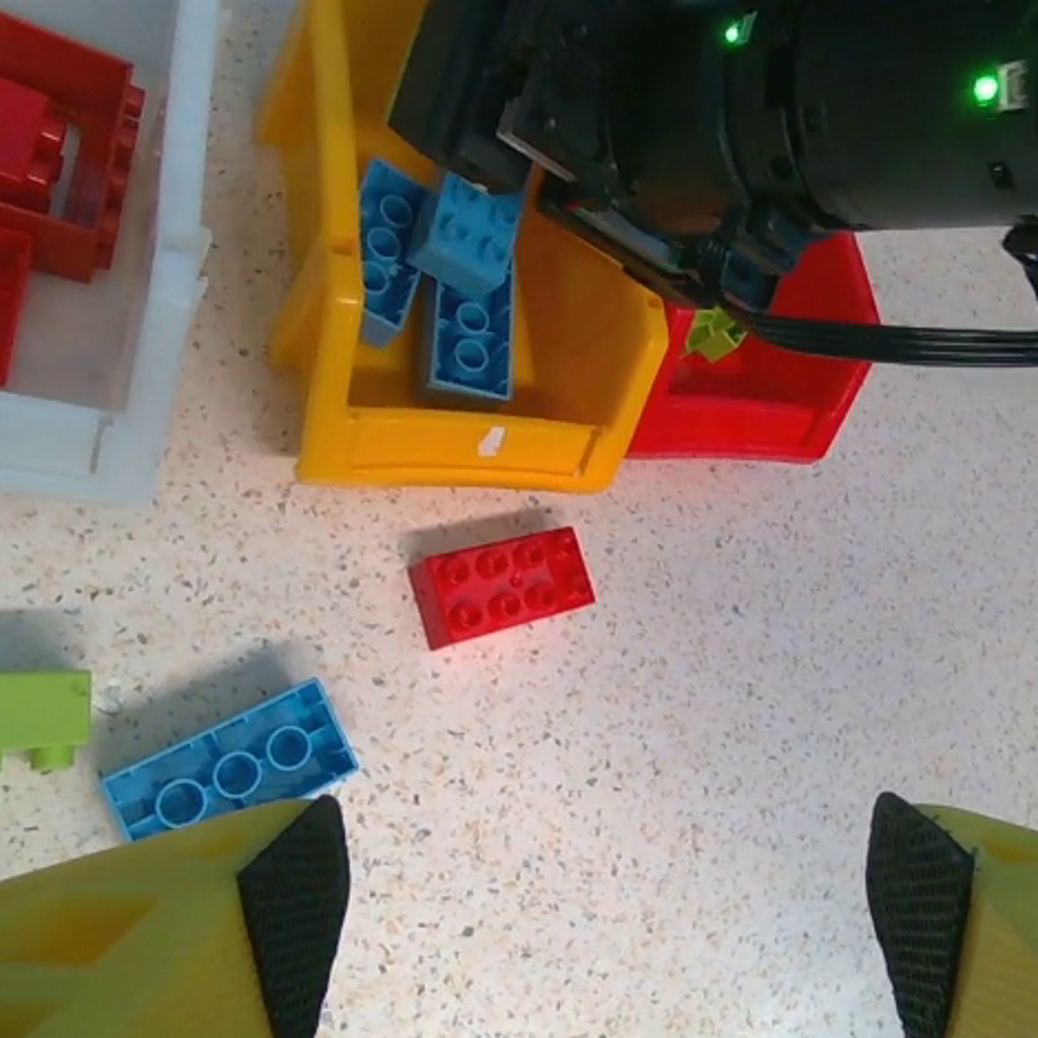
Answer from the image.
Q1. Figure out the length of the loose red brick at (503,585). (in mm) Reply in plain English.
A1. Taking its longest dimension, the loose red brick at (503,585) measures about 65 mm.

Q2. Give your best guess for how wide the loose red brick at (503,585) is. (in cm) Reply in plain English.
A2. The loose red brick at (503,585) has a width of 2.9 cm.

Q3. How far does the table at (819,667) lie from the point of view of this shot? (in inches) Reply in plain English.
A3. The estimated depth of the table at (819,667) from the camera is 16.5 in.

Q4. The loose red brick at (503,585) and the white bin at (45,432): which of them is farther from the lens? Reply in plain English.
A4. Between the loose red brick at (503,585) and the white bin at (45,432), the more distant from the lens is the loose red brick.

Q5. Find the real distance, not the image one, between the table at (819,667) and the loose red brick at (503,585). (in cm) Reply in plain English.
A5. The Euclidean distance from the table at (819,667) to the loose red brick at (503,585) measures 18.4 cm.

